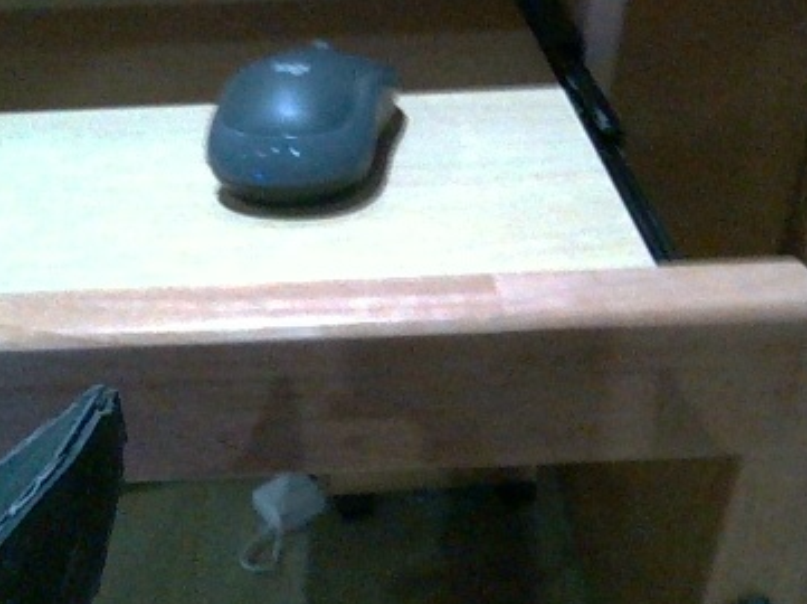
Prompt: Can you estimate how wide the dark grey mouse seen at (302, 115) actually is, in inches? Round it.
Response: Something like 2 in.

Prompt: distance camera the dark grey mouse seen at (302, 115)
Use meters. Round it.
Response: Looks like 0.28 m.

